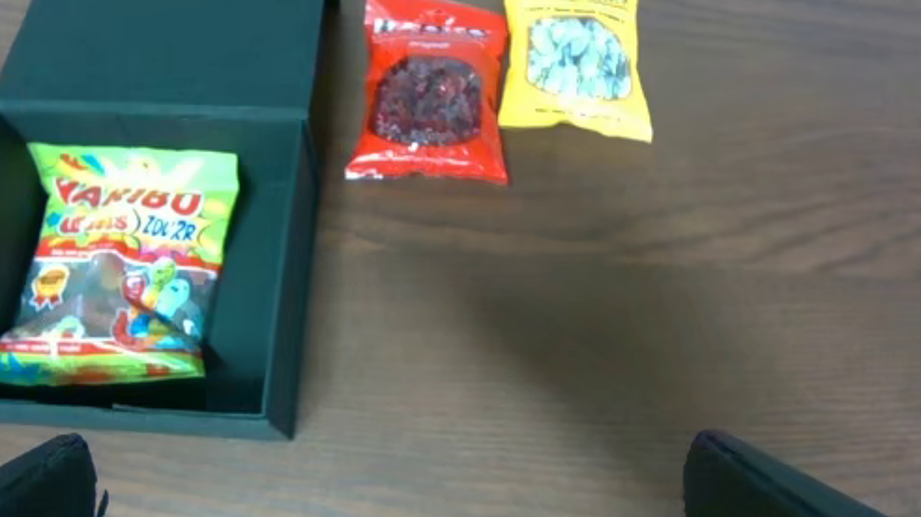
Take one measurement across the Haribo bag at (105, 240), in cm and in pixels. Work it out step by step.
Actual size ≈ 15.5 cm
Opposite edges: (79, 382), (123, 149)
Size in the image = √((123 - 79)² + (382 - 149)²) = 237 px
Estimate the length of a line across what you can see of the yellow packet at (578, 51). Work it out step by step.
Actual size ≈ 9.7 cm
Opposite edges: (511, 51), (637, 51)
Size in the image = 637 - 511 = 126 px
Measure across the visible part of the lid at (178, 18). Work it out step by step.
Actual size ≈ 19.9 cm
Opposite edges: (27, 15), (320, 22)
Size in the image = √((320 - 27)² + (22 - 15)²) = 293 px
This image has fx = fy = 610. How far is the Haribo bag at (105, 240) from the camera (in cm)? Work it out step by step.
Depth = focal length · actual size / size in the image = 610 · 15.5 / 237 = 39.9 cm
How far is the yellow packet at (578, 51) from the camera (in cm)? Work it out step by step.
Depth = focal length · actual size / size in the image = 610 · 9.7 / 126 = 47.0 cm
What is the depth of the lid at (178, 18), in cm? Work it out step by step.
Depth = focal length · actual size / size in the image = 610 · 19.9 / 293 = 41.4 cm
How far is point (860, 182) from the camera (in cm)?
43.7
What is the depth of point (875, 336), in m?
0.391
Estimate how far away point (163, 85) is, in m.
0.377
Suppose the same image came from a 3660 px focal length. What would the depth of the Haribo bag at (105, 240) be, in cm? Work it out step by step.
Depth = focal length · actual size / size in the image = 3660 · 15.5 / 237 = 239.4 cm
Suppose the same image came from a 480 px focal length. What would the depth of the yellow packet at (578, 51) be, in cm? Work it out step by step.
Depth = focal length · actual size / size in the image = 480 · 9.7 / 126 = 37.0 cm
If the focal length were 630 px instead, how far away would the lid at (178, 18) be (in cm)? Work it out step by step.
Depth = focal length · actual size / size in the image = 630 · 19.9 / 293 = 42.8 cm
